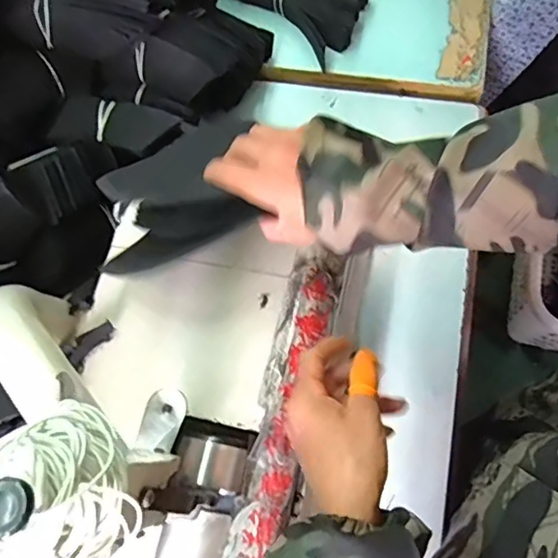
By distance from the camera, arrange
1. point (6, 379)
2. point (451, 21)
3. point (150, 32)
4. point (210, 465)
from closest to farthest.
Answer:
point (6, 379)
point (210, 465)
point (150, 32)
point (451, 21)

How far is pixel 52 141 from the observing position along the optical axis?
0.57 metres

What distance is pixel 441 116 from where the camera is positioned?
673 mm

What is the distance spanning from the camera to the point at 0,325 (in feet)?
1.29

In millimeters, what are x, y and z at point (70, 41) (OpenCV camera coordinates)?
(-211, -241, 547)

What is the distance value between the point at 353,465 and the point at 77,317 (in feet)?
0.93

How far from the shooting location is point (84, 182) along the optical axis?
519 millimetres

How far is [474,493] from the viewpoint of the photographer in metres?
0.46

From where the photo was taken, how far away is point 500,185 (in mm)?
341

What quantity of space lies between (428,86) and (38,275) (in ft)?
1.67

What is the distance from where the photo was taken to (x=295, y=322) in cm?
47.6

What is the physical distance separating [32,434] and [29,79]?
404 mm

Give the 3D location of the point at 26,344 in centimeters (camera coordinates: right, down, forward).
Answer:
(-17.3, 4.4, 38.6)

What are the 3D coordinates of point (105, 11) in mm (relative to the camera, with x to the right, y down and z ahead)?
(-171, -265, 530)

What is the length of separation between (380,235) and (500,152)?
0.10 m

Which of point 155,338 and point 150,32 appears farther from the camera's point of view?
point 150,32

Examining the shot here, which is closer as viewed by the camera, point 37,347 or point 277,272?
point 37,347

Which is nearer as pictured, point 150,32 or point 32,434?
point 32,434

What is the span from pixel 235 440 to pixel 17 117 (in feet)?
1.23

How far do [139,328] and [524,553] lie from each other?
0.34 meters

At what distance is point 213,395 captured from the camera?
1.537 ft

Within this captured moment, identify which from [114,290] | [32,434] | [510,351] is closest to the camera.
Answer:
[32,434]

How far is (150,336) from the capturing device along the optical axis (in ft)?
1.60
